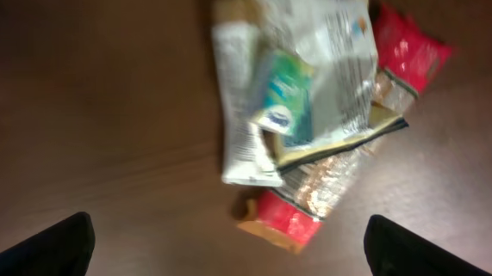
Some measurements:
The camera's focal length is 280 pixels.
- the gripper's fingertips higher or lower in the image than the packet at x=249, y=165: lower
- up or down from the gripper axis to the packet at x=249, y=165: down
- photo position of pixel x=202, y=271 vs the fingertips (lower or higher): lower
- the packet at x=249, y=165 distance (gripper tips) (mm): 234
